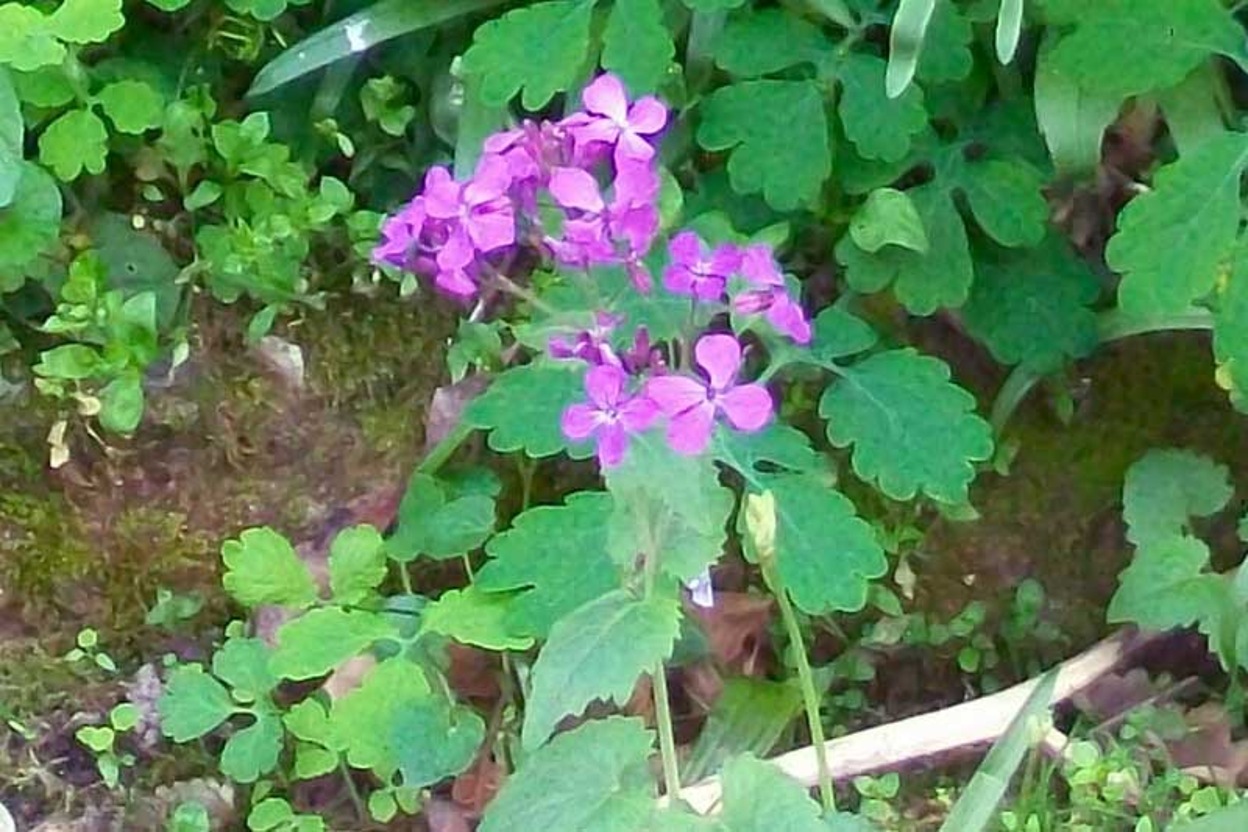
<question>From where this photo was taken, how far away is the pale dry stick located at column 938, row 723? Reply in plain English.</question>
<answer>The range from the camera to the pale dry stick located at column 938, row 723 is 0.827 m.</answer>
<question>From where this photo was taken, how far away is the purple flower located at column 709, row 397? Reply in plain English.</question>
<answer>The range from the camera to the purple flower located at column 709, row 397 is 0.661 m.</answer>
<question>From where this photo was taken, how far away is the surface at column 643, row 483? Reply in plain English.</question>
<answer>The range from the camera to the surface at column 643, row 483 is 0.672 m.</answer>
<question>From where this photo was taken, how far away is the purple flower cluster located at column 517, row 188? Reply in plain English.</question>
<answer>The range from the camera to the purple flower cluster located at column 517, row 188 is 0.683 m.</answer>
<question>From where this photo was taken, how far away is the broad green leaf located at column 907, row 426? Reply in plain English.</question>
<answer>The range from the camera to the broad green leaf located at column 907, row 426 is 0.797 m.</answer>
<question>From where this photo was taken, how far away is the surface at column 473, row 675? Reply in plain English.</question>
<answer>The range from the camera to the surface at column 473, row 675 is 0.836 m.</answer>
